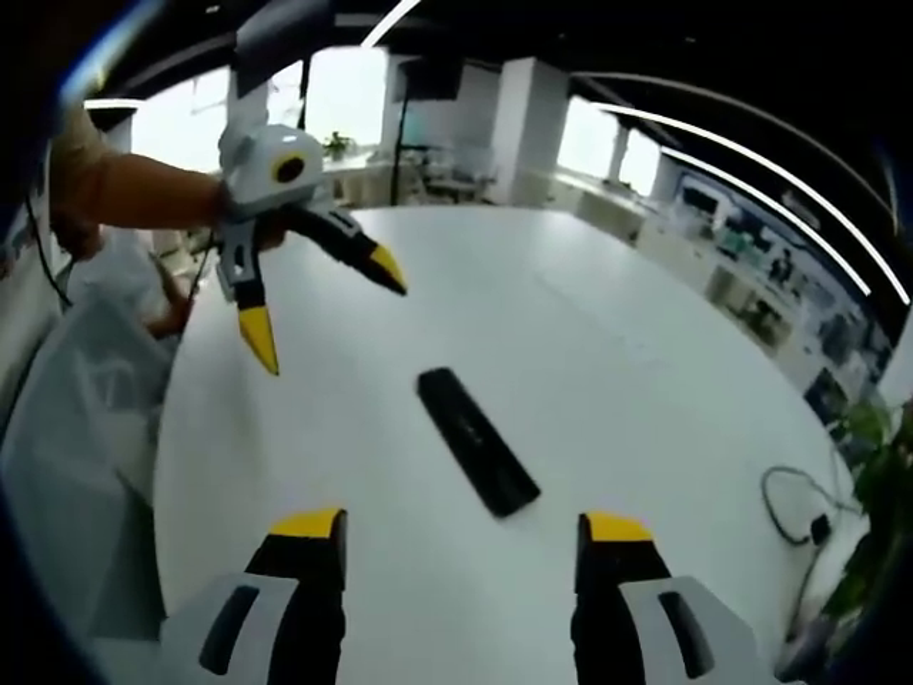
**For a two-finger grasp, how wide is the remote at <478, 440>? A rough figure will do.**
4 centimetres

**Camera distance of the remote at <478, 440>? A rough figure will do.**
24 centimetres

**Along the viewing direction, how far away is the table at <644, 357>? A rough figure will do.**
38 centimetres

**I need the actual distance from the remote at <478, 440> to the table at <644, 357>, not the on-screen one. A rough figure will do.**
30 centimetres

